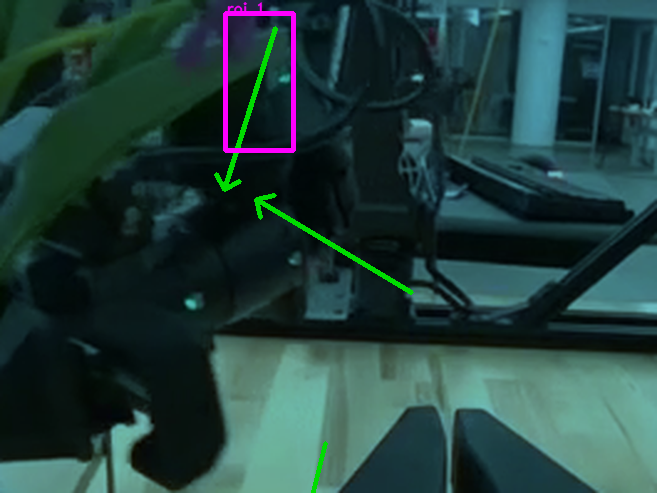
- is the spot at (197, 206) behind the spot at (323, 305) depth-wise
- no
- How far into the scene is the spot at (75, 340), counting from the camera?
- 28.7 cm
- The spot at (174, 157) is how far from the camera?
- 33.0 cm
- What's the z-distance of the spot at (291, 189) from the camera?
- 36.7 cm
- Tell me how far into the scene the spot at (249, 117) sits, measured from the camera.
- 33.5 cm
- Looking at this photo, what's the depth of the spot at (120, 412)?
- 29.8 cm
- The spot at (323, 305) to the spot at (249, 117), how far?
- 46.8 cm
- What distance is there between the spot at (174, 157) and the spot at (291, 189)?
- 5.9 cm
